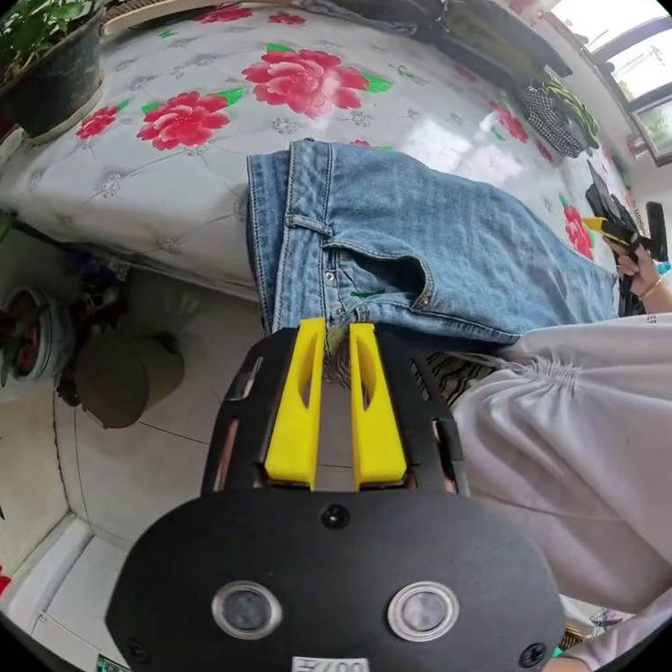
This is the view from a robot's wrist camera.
Quick one: the point at <139, 174> or the point at <263, 132>, which is farther out from the camera?
=> the point at <263, 132>
please estimate depth for the point at <447, 140>
A rough figure will do.
=> 35 centimeters
Please report the distance between the lens and the point at <207, 434>. A rough figure will do.
=> 100 centimeters
If you stretched a string from the point at <263, 132> straight to the point at <376, 463>, how long would it be? A rough figure will do.
=> 38 centimeters
Let me know the depth of the point at <194, 484>. A rough figure will do.
=> 96 centimeters
Camera-to-point at <376, 463> range? A rough figure will do.
=> 7 centimeters
Let me know the depth of the point at <232, 211>. A rough figure will do.
=> 25 centimeters
